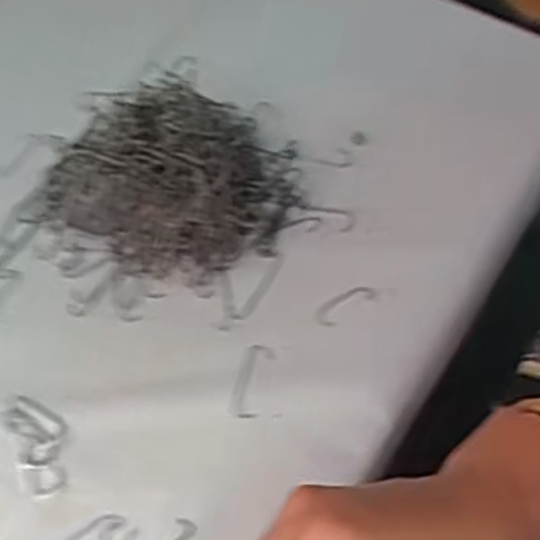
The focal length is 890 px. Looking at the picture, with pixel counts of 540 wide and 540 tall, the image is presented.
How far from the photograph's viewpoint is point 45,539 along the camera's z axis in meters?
0.46

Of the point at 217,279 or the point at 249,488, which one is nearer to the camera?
the point at 249,488

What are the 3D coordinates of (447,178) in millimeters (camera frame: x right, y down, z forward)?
(112, -58, 554)

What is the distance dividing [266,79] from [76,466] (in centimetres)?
32.6

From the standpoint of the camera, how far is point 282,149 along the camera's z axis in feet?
1.83

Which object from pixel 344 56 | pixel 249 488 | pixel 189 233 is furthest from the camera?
pixel 344 56

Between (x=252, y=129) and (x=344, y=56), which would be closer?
(x=252, y=129)

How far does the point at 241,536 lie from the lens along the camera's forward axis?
45.6 cm

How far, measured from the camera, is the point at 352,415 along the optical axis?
0.48 meters

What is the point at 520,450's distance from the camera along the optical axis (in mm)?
331

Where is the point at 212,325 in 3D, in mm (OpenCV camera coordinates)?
(-32, 31, 509)

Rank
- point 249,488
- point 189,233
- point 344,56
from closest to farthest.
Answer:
point 249,488, point 189,233, point 344,56

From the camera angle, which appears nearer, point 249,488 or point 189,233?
point 249,488

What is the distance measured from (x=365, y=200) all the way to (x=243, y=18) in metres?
0.19

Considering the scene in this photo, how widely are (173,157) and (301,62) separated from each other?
0.19 meters

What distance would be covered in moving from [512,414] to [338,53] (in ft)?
1.23

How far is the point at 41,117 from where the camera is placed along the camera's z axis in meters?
0.58

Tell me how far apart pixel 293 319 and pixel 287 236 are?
0.173 feet

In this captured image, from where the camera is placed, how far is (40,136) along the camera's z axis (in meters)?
0.56

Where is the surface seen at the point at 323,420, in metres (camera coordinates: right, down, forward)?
(0.029, 0.080, 0.479)

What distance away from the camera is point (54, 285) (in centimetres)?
52.6

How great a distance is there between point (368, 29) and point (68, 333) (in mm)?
307

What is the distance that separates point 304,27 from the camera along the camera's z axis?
643 mm
